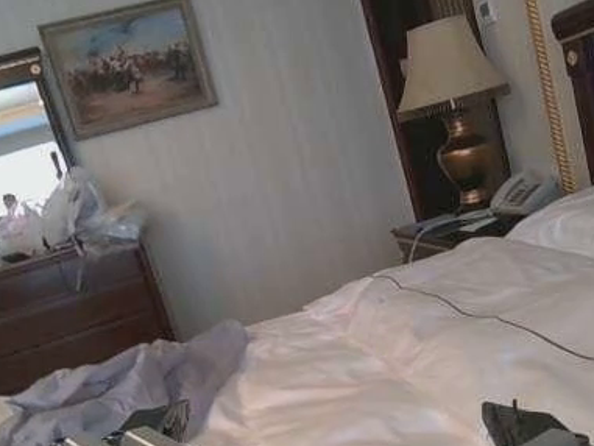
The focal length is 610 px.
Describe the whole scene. This is a tilted view of a bedroom with an unmade bed covered in pale bedding and a bluish-grey cloth lying on it. Beyond the bed, a framed picture hangs on a light wall between a dark wooden dresser with plastic bags on top and a bedside table. The bedside table holds a lamp and a telephone.
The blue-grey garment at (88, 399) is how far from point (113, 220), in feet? They're about 6.6 feet apart.
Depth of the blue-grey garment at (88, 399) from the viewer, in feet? 3.4 feet or so.
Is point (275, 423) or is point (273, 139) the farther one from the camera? Point (273, 139), I'd say.
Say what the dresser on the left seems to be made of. It seems to be made of dark wood.
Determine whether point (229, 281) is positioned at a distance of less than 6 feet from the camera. No
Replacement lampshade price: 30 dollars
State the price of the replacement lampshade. 30 dollars
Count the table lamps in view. One
